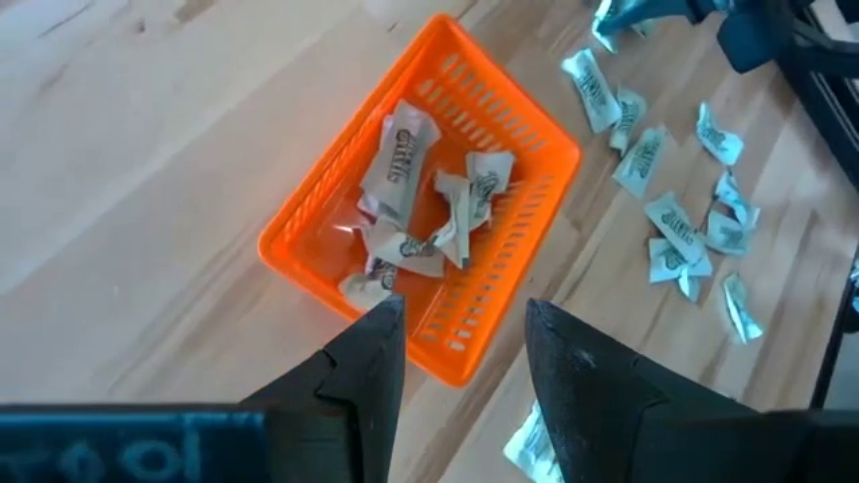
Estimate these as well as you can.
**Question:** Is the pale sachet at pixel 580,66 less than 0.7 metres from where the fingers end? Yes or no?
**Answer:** Yes

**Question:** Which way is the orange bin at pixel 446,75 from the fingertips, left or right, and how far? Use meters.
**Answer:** left: 0.003

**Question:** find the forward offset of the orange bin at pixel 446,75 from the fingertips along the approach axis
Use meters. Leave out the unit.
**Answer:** 0.166

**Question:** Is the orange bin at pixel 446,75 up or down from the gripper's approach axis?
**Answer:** up

